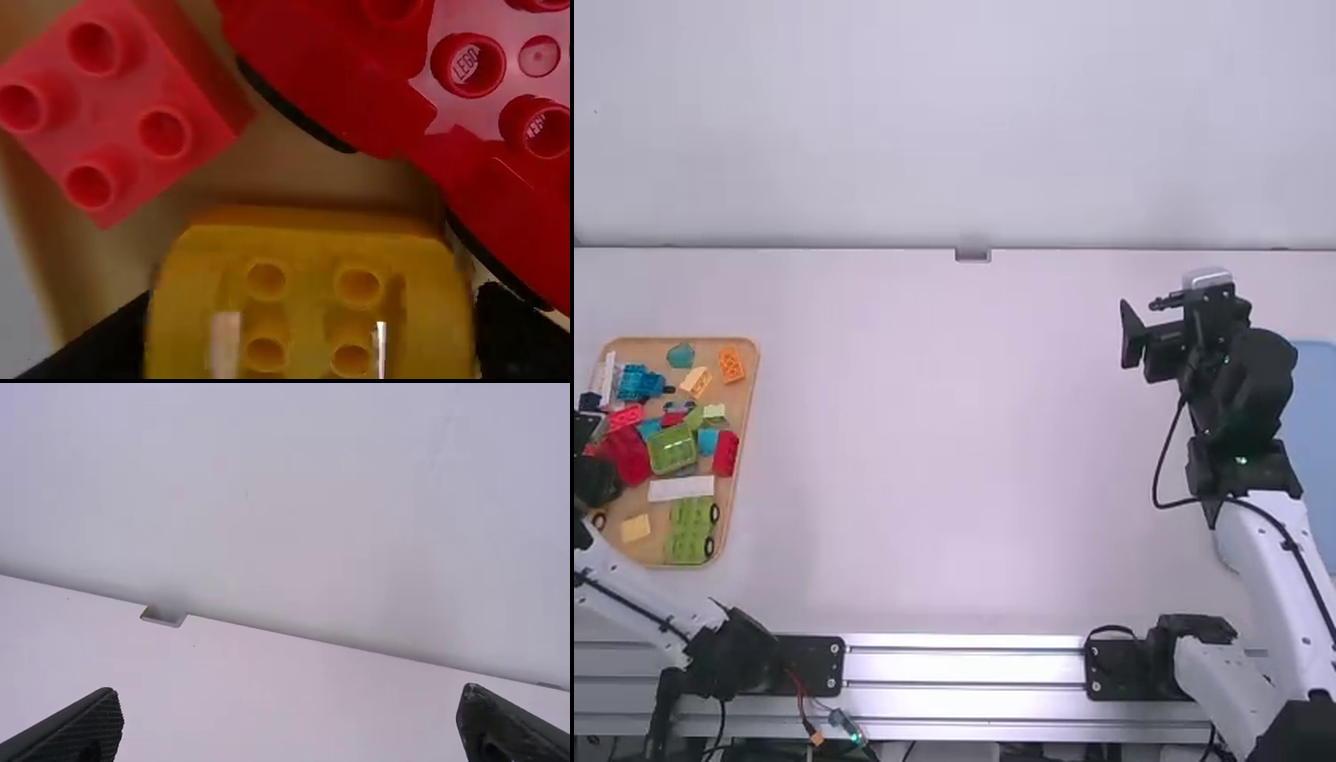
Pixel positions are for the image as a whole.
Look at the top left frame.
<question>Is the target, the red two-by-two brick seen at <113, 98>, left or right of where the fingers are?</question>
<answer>left</answer>
